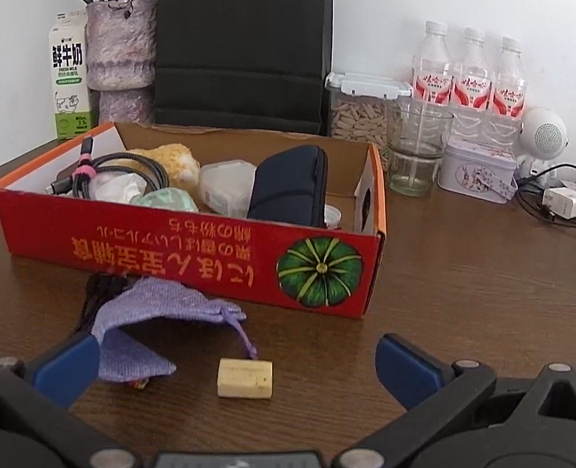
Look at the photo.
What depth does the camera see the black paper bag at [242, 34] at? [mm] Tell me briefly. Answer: The black paper bag at [242, 34] is at a depth of 540 mm.
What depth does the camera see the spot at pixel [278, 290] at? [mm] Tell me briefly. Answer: The spot at pixel [278, 290] is at a depth of 303 mm.
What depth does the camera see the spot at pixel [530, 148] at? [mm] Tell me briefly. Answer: The spot at pixel [530, 148] is at a depth of 573 mm.
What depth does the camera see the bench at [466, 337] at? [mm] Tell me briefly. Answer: The bench at [466, 337] is at a depth of 295 mm.
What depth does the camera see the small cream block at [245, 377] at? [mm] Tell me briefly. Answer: The small cream block at [245, 377] is at a depth of 233 mm.
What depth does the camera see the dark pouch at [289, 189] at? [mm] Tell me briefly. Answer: The dark pouch at [289, 189] is at a depth of 338 mm.
